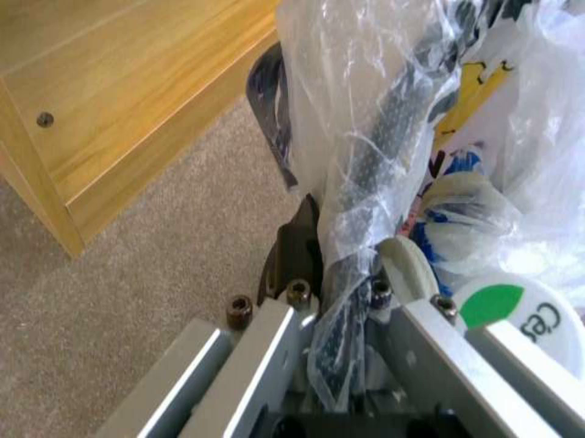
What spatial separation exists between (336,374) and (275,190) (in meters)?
0.401

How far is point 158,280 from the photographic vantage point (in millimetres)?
383

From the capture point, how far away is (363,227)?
0.337 feet

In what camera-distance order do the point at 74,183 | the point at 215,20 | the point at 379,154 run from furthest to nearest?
the point at 215,20 > the point at 74,183 > the point at 379,154

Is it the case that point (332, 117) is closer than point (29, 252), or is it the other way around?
point (332, 117)

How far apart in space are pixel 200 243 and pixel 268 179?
138 mm

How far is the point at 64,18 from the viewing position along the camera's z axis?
34.6cm

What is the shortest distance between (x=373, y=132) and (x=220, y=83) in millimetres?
369

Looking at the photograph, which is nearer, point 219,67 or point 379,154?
point 379,154

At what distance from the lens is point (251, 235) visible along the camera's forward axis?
1.476ft

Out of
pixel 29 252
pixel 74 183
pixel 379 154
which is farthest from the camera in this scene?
pixel 29 252

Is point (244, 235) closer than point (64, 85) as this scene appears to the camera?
No

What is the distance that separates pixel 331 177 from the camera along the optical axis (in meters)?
0.107

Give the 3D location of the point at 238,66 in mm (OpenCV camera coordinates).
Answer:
(-79, -174, 443)

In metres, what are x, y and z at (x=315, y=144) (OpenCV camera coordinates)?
(0.010, -0.023, 0.118)

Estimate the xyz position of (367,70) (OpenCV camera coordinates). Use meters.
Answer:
(0.027, -0.040, 0.105)

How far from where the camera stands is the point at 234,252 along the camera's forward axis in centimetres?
43.2

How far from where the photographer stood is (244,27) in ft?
1.477

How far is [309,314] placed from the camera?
9.9 cm

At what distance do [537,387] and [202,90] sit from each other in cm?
40.0

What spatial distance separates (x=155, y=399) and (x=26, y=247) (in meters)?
0.390

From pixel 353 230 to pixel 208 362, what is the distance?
2.20 inches

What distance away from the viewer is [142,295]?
371 millimetres
